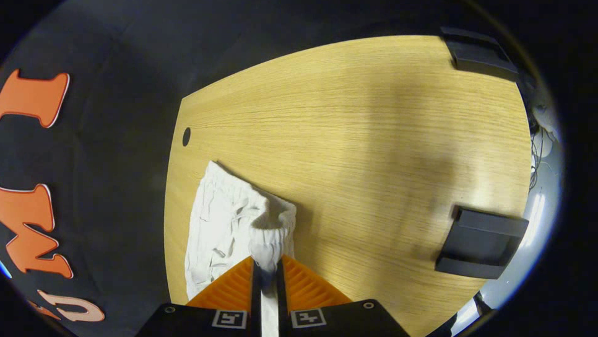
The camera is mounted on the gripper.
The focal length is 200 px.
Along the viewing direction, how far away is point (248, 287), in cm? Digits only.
9.1
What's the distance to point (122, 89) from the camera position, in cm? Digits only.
34.6
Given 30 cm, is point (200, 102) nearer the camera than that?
no
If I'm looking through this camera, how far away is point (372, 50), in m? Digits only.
0.168
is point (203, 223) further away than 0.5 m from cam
no
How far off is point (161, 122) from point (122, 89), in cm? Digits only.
18.9
